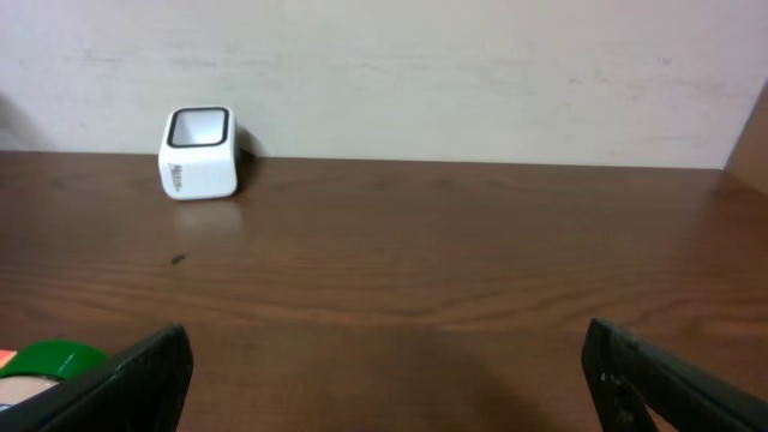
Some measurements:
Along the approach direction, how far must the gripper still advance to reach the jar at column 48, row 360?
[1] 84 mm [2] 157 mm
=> [1]
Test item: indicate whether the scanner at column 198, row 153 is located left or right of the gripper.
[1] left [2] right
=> [1]
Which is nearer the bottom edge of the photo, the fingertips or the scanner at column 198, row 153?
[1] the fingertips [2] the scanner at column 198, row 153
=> [1]
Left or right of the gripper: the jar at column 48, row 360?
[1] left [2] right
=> [1]
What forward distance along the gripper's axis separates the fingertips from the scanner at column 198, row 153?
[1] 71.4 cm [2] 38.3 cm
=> [2]
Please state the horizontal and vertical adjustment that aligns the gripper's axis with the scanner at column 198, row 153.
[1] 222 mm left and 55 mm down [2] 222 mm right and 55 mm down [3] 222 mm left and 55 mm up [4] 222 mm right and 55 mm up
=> [1]
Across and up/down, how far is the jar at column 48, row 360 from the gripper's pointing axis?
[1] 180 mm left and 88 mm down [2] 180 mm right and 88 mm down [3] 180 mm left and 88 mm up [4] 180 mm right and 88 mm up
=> [1]
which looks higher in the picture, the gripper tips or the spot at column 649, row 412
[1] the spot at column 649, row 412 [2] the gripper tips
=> [2]
